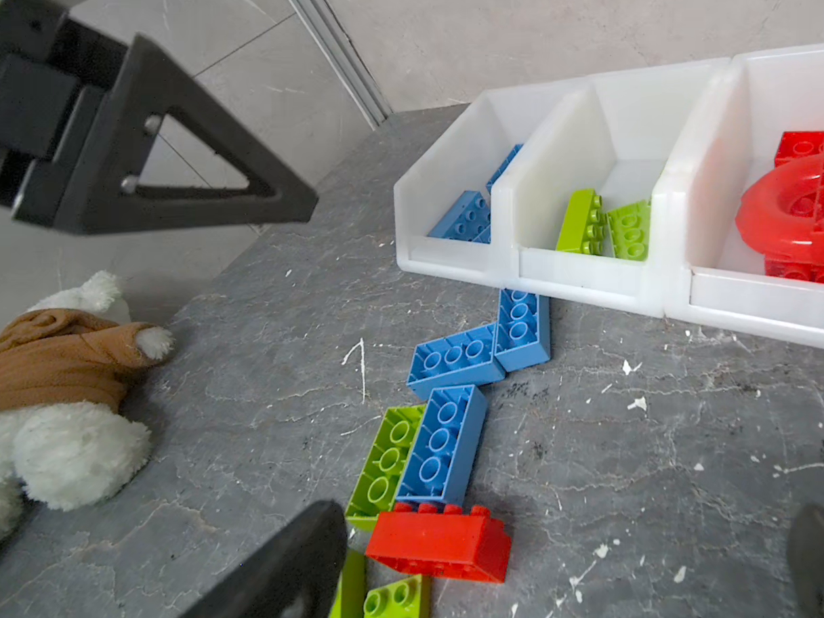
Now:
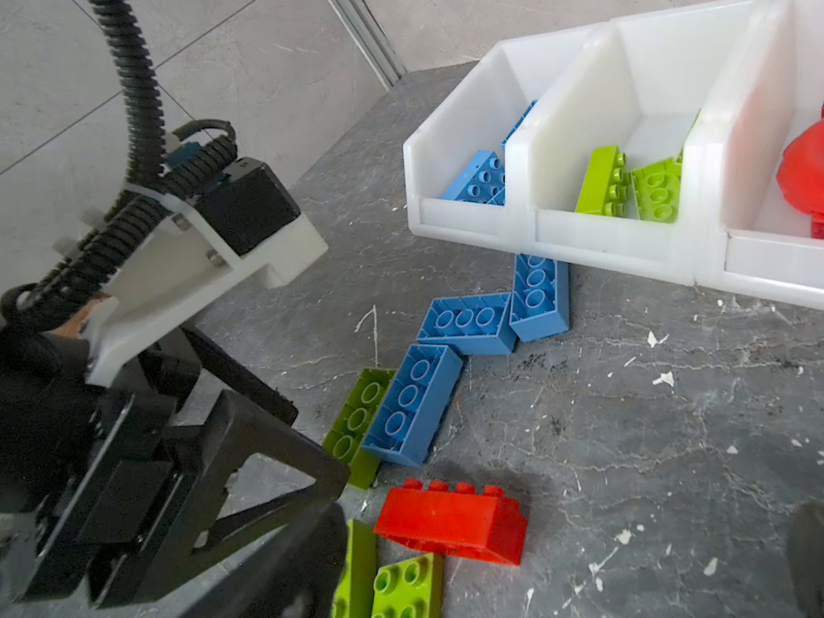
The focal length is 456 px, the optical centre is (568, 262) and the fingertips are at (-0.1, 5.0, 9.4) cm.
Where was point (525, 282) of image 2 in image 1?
[509, 315]
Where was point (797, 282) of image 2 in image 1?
[752, 314]
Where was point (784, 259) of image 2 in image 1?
[741, 293]
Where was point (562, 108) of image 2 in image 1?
[543, 154]
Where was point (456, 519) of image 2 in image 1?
[445, 538]
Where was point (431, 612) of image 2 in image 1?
out of view
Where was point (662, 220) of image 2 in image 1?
[635, 258]
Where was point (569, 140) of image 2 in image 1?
[549, 184]
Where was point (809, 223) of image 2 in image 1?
[763, 261]
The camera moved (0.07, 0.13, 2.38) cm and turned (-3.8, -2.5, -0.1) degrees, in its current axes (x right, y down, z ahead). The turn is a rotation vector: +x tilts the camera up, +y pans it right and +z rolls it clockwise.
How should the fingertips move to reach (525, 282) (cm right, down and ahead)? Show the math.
Match in image 1: (509, 315)
Lens distortion: small
Corrected for the turn = (509, 315) rotated by (3.8, 2.5, 0.1) degrees = (529, 284)
Shift in x = 529 - 525 = 4 px, too small to triangulate
Depth by eye ≈ 30.0 cm
Right of the camera = (x - centre x) * depth / focal length = (525 - 568) * 30.0 / 456 = -2.8 cm
Down from the camera = (y - centre y) * depth / focal length = (282 - 262) * 30.0 / 456 = 1.3 cm
Offset = (right, down, depth) - fingertips = (-2.8, 1.3, 30.0) - (-0.1, 5.0, 9.4) = (-2.7, -3.7, 20.6) cm
If I closed now, would that point be between the fingertips? no
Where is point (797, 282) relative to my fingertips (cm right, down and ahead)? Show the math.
Match in image 1: (752, 314)
Lens distortion: small
Corrected for the turn = (752, 314) rotated by (3.8, 2.5, 0.1) degrees = (774, 285)
Shift in x = 774 - 797 = -23 px
Pixels from centre = 774 - 568 = 206 px
Depth = (focal length * move right - pixels from centre * move ahead) / shift = (456 * 0.07 - 206 * 2.38) / (-23) = (31.92 - 490.28) / (-23) = -458.36 / (-23) = 19.9 cm
Right of the camera = (x - centre x) * depth / focal length = (797 - 568) * 19.9 / 456 = 10.0 cm
Down from the camera = (y - centre y) * depth / focal length = (282 - 262) * 19.9 / 456 = 0.9 cm
Offset = (right, down, depth) - fingertips = (10.0, 0.9, 19.9) - (-0.1, 5.0, 9.4) = (10.1, -4.1, 10.5) cm
If I closed now, would that point be between the fingertips? no
